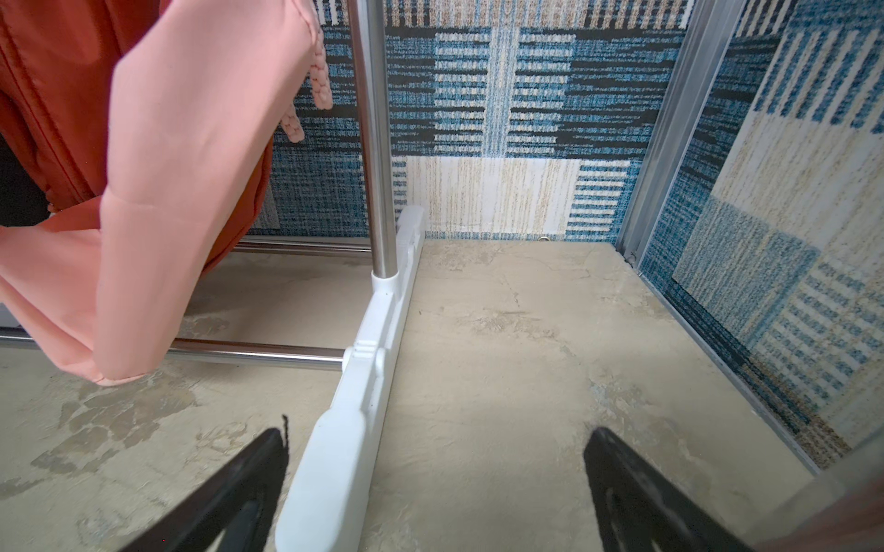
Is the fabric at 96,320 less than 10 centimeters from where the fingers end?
No
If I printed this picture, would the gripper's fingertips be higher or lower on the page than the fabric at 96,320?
Lower
